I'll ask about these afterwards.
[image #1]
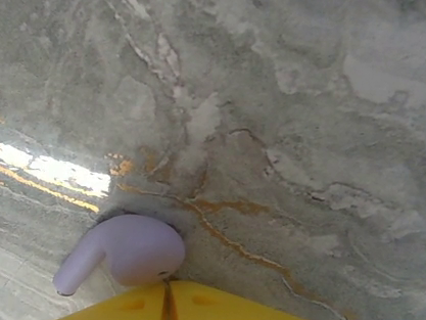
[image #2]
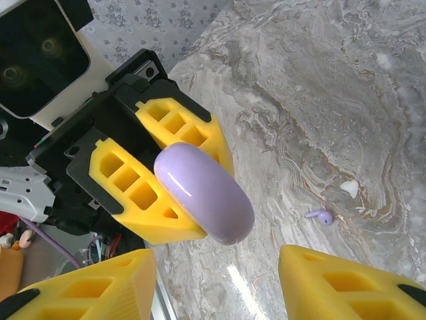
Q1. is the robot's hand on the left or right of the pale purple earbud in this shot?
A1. left

